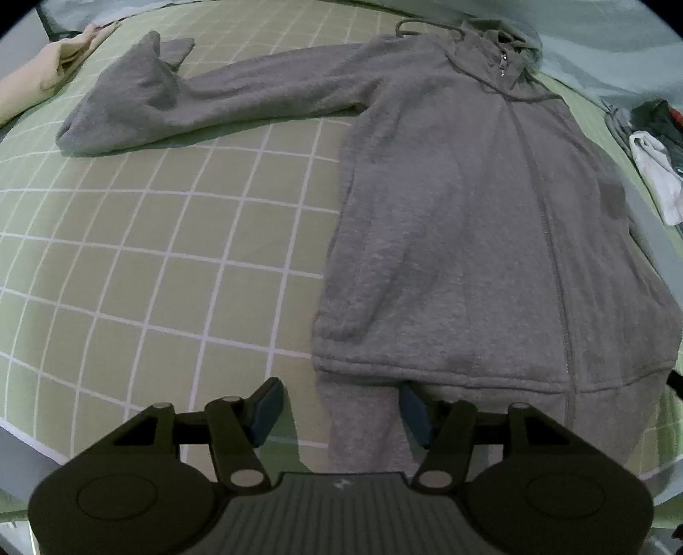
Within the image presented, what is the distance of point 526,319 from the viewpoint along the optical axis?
186mm

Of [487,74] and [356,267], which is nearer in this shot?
[356,267]

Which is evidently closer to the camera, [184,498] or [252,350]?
[184,498]

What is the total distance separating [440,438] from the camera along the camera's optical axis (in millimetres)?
78

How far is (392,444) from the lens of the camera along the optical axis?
0.158 m

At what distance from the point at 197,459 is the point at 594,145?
0.548 meters

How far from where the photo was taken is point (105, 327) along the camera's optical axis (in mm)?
155

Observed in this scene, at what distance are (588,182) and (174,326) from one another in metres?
0.402

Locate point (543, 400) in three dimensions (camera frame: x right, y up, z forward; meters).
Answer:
(0.121, -0.052, 0.169)

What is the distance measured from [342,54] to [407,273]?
0.277 meters

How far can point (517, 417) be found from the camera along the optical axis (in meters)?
0.086

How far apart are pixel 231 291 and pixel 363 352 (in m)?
0.084

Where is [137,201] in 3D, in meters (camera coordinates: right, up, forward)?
(-0.150, 0.083, 0.181)

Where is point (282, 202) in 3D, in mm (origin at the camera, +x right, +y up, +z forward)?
(-44, 76, 198)

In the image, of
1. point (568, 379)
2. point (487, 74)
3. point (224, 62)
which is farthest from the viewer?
point (487, 74)

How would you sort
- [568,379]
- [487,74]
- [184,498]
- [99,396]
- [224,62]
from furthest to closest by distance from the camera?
[487,74], [224,62], [568,379], [99,396], [184,498]

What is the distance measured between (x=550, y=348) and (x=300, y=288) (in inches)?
6.56

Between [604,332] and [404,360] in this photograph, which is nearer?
[404,360]

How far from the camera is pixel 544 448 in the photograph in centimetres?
6.8

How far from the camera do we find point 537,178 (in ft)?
0.790

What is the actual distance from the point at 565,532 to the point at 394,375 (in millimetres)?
118

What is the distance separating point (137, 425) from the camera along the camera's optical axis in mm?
78

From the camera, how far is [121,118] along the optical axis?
0.567 ft
